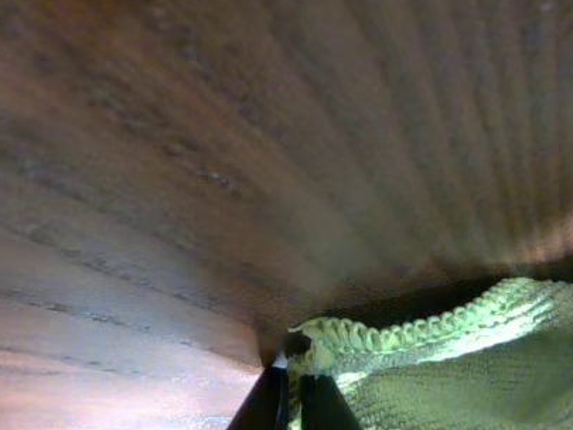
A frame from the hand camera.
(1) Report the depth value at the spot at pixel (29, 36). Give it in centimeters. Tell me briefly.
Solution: From the viewpoint of this photo, the spot at pixel (29, 36) is 2.9 centimeters away.
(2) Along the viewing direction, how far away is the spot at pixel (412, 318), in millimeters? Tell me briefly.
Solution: Measured from the camera, the spot at pixel (412, 318) is 96 millimeters away.
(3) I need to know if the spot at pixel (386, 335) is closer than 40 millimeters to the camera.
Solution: Nope.
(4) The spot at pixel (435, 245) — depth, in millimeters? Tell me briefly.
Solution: The spot at pixel (435, 245) has a depth from the camera of 72 millimeters.
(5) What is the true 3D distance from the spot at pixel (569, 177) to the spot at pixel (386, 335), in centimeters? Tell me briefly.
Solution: distance from the spot at pixel (569, 177) to the spot at pixel (386, 335) is roughly 4.2 centimeters
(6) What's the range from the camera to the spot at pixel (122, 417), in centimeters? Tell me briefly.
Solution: The distance from the camera to the spot at pixel (122, 417) is 8.9 centimeters.
